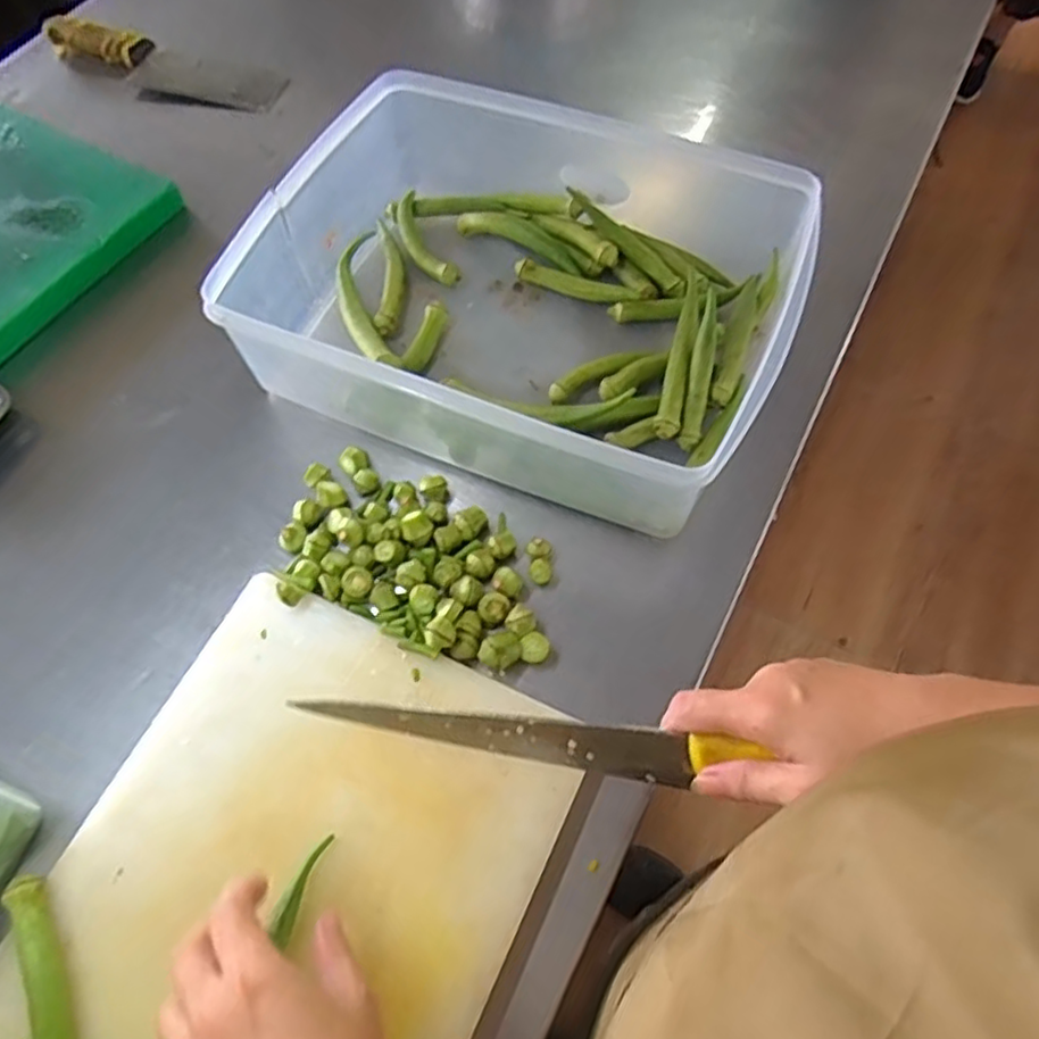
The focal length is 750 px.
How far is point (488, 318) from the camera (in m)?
0.506
